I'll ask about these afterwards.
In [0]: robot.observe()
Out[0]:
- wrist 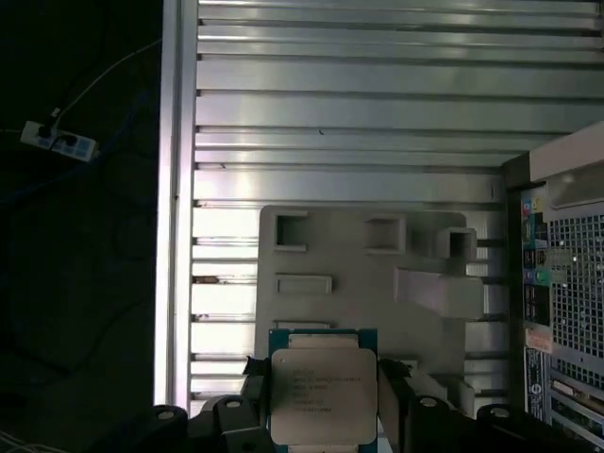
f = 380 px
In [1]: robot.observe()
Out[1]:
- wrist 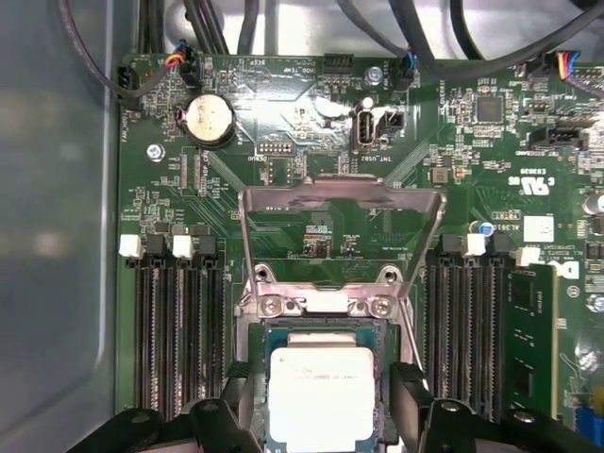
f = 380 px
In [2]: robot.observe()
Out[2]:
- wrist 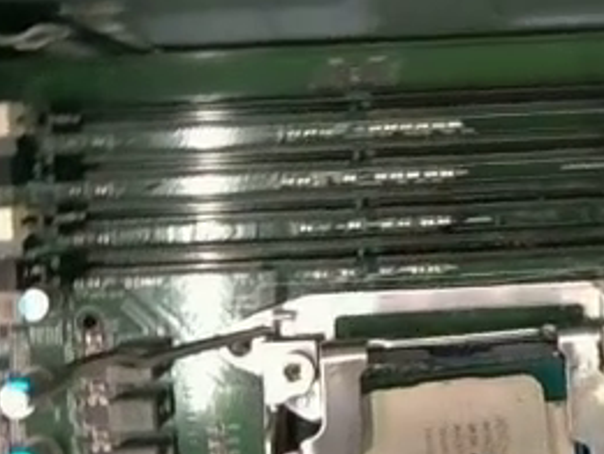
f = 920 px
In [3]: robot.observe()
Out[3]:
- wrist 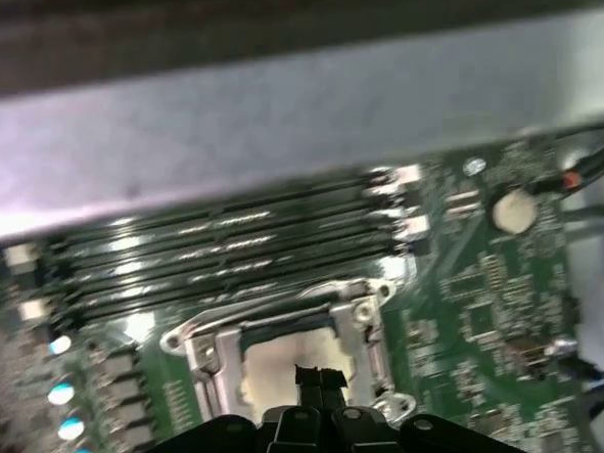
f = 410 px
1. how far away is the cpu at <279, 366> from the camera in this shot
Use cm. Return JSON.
{"value_cm": 17}
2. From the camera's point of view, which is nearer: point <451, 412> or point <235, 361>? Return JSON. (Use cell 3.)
{"value": "point <235, 361>"}
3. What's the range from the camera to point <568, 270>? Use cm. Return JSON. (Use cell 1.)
{"value_cm": 16}
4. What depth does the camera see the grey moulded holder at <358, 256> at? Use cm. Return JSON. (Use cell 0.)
{"value_cm": 39}
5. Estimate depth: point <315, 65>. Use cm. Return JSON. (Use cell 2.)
{"value_cm": 20}
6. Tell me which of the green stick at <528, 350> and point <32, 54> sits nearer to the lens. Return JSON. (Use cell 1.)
{"value": "point <32, 54>"}
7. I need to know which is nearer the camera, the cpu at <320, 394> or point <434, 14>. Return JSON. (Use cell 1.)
{"value": "cpu at <320, 394>"}
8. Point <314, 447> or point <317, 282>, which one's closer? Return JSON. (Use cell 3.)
{"value": "point <314, 447>"}
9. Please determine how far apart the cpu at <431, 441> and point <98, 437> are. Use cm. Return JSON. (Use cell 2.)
{"value_cm": 7}
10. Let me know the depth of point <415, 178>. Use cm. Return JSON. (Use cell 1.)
{"value_cm": 16}
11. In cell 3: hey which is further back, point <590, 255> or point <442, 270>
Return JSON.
{"value": "point <590, 255>"}
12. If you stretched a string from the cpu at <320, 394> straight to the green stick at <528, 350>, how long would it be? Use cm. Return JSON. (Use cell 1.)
{"value_cm": 8}
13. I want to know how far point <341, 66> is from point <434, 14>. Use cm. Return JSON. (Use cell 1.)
{"value_cm": 6}
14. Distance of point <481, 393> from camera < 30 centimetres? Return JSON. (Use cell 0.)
{"value": false}
